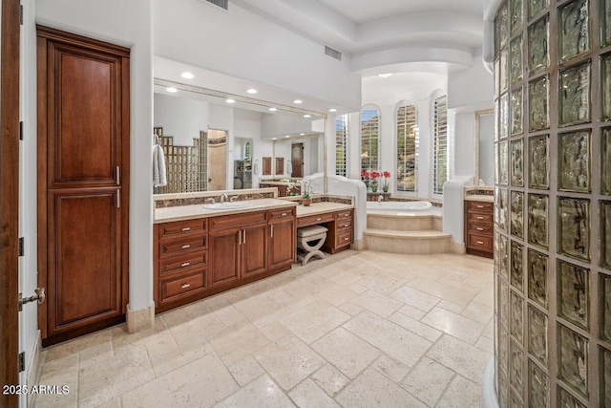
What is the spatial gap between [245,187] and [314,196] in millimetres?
1453

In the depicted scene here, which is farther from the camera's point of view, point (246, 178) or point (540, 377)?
point (246, 178)

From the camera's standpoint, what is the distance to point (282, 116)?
4.34 metres

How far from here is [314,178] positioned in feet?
16.5

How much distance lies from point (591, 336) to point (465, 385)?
3.89 ft

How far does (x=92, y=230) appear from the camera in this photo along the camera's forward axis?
2.21 metres

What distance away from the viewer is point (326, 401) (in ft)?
5.34

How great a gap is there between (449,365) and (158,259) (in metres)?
2.45

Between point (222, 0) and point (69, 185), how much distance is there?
234 cm

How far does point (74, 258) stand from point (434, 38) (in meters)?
4.99

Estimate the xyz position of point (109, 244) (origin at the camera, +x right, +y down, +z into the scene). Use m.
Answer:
(-1.58, 0.32, 2.29)

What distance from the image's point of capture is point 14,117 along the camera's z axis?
89 centimetres

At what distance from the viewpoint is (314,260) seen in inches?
167

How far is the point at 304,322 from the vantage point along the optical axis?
2.49 meters

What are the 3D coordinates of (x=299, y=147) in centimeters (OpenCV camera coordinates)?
(-10, -95, 477)

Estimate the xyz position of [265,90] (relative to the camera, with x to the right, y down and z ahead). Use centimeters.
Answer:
(-50, -143, 357)

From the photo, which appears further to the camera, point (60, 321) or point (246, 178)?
point (246, 178)

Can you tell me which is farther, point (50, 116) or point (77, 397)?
point (50, 116)

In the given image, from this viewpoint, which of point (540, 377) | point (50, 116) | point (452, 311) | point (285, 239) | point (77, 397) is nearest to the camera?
point (540, 377)

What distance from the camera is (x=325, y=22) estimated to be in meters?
3.77

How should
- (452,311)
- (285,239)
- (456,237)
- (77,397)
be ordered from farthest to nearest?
(456,237) → (285,239) → (452,311) → (77,397)

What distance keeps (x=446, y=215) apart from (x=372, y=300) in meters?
2.54

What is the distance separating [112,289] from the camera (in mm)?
2322
